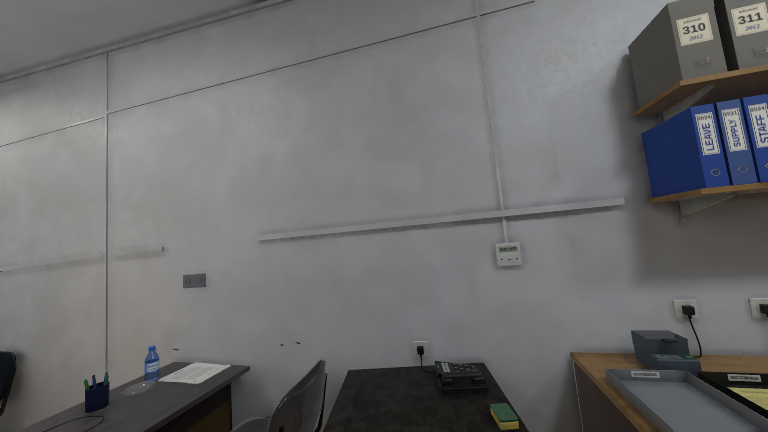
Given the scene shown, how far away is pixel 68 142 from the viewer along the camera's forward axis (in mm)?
2153

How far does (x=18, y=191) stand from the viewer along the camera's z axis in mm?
2229

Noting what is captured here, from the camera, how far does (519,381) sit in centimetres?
137.2

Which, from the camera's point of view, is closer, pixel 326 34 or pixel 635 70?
pixel 635 70

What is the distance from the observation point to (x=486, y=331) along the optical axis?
142.1cm

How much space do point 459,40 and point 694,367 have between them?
1.849 meters

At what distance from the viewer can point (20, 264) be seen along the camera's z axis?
7.093 feet

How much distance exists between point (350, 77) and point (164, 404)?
1983mm

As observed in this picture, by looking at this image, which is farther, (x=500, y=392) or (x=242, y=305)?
(x=242, y=305)

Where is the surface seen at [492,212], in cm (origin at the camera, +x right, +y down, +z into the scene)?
(57.7, -1.9, 143.4)

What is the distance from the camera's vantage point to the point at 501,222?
4.745 ft

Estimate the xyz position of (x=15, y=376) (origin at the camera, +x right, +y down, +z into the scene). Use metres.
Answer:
(-2.848, 1.240, 2.083)

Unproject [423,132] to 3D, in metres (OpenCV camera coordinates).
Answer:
(0.230, -0.486, 1.570)

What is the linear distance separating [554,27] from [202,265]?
8.398 ft

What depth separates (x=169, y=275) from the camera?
186.0 centimetres

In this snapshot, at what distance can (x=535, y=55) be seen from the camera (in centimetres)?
147.4

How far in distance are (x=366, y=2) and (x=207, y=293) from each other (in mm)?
2147

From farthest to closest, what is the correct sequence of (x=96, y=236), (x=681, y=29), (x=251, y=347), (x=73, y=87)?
(x=73, y=87)
(x=96, y=236)
(x=251, y=347)
(x=681, y=29)

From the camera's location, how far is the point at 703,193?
1.010m

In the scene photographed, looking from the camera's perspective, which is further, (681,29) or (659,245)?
(659,245)

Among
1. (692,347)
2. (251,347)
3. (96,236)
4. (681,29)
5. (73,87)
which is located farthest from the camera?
(73,87)

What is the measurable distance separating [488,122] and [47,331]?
348.2 centimetres

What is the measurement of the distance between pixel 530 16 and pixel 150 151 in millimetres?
2646
